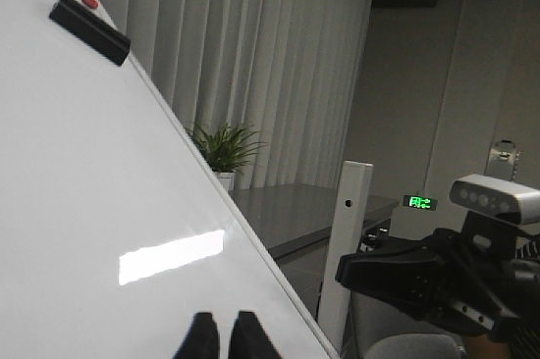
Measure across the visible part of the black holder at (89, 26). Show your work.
Physical span: about 4.6 cm
Edge pixels: (83, 41), (100, 17)
Span in pixels = sqrt((100 - 83)^2 + (41 - 17)^2) = 29 px
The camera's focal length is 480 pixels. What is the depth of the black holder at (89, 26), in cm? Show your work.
Depth = focal length * physical span / span in pixels = 480 * 4.6 / 29 = 76.1 cm
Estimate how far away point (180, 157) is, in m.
0.721
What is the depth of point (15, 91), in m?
0.538
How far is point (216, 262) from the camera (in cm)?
61.9
